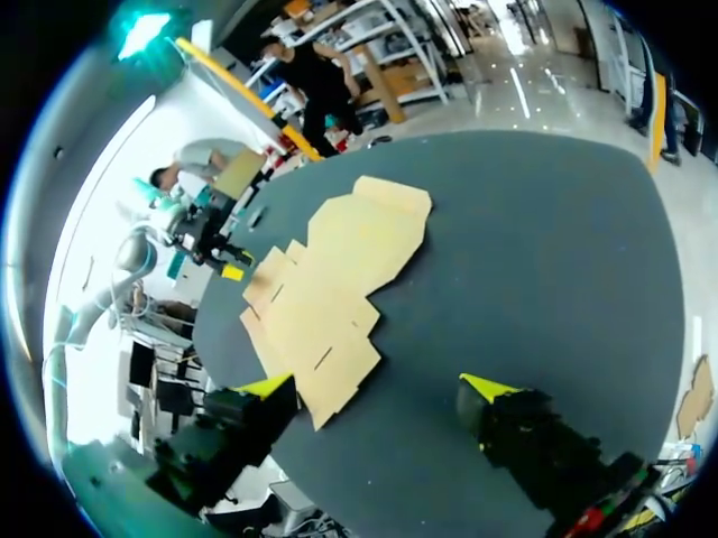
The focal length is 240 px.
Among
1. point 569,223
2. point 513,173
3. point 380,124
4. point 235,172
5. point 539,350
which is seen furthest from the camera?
point 380,124

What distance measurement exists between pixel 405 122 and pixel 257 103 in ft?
5.712

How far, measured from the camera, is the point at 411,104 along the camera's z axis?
2068 mm

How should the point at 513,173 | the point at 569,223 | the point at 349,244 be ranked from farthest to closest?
1. the point at 349,244
2. the point at 513,173
3. the point at 569,223

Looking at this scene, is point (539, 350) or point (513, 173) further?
point (513, 173)

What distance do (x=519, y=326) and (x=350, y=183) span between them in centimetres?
42.9

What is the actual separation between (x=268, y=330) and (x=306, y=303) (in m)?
0.108

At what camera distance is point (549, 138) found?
0.265 meters

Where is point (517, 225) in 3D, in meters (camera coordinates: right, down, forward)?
(0.181, -0.079, 0.251)

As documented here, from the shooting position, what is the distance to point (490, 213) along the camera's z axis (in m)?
0.278

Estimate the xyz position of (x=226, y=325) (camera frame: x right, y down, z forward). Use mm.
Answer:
(-393, 99, 524)

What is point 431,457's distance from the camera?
0.197m

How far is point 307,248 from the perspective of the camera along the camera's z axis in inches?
17.48

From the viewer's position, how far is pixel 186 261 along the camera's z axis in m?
2.111

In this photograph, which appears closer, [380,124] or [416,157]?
[416,157]

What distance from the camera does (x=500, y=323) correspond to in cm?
22.2

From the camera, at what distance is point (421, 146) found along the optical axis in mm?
413

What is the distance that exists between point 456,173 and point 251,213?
0.727m

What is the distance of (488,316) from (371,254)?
191mm

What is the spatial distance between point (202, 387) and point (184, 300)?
1317 mm

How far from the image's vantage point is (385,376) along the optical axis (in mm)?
266

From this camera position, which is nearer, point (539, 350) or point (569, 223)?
point (539, 350)

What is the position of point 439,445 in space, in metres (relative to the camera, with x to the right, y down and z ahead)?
(0.067, 0.166, 0.200)
